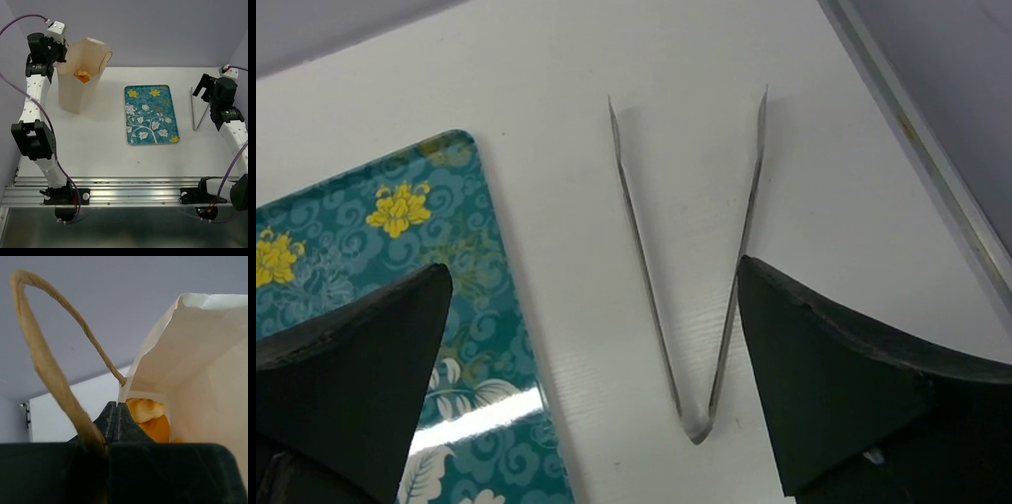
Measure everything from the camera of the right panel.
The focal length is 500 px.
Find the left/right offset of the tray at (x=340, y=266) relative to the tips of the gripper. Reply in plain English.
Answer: The left/right displacement of the tray at (x=340, y=266) relative to the tool tip is 231 mm to the left.
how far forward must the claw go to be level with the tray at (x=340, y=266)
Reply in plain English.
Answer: In the gripper's forward direction, the gap from the tips to the tray at (x=340, y=266) measures 161 mm.
